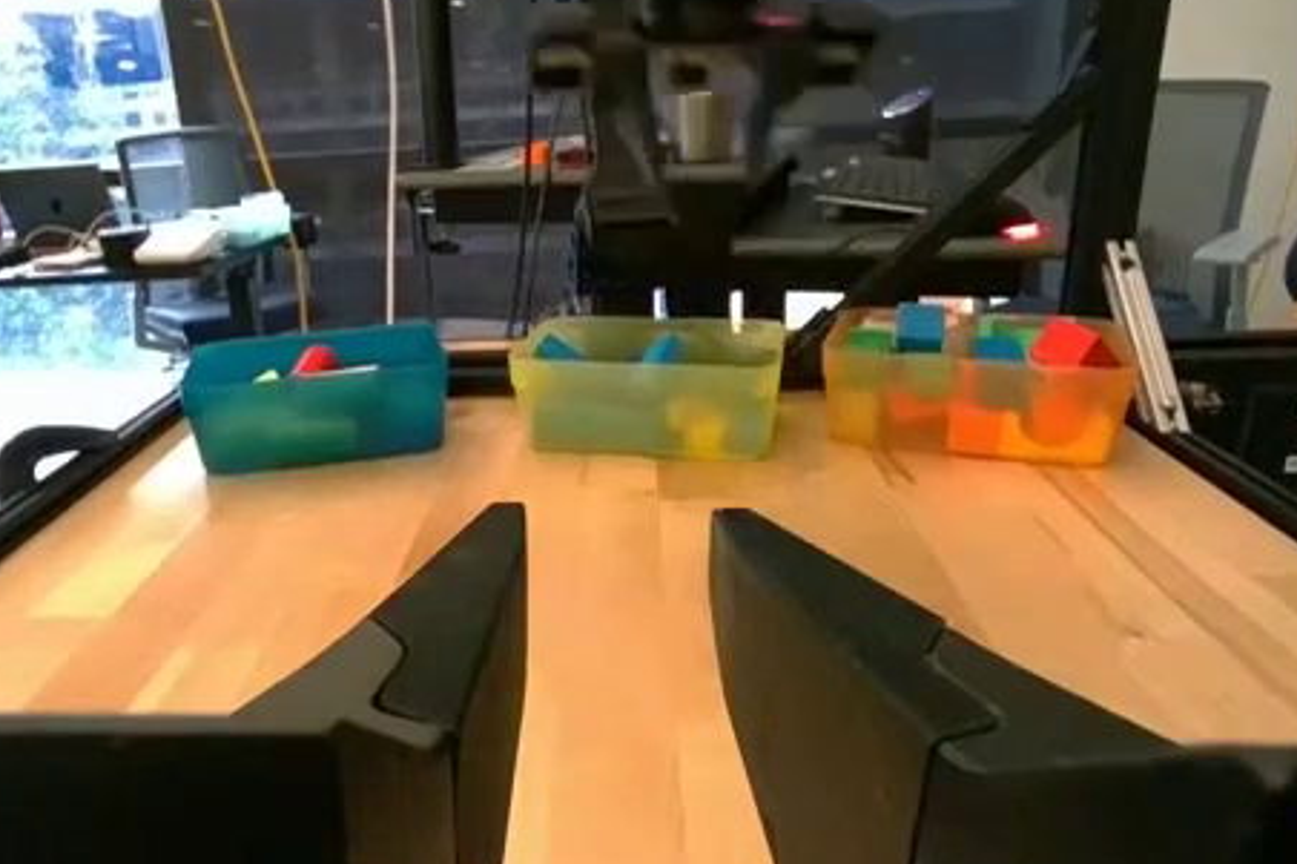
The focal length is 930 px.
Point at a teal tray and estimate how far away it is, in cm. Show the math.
Location: (314, 403)
Opposite edges: (184, 410), (447, 382)
Size in the image = sqrt((447 - 184)^2 + (410 - 382)^2) = 264 px
Physical size: about 17.8 cm
Distance from the camera = focal length * physical size / size in the image = 930 * 17.8 / 264 = 62.7 cm
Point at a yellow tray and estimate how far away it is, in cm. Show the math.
Location: (649, 394)
Opposite edges: (511, 379), (780, 393)
Size in the image = sqrt((780 - 511)^2 + (393 - 379)^2) = 269 px
Physical size: about 18.0 cm
Distance from the camera = focal length * physical size / size in the image = 930 * 18.0 / 269 = 62.2 cm
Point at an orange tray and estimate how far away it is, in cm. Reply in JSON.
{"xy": [997, 403], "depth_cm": 58.6}
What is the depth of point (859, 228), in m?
1.05
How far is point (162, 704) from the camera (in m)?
0.40
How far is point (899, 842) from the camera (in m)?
0.06
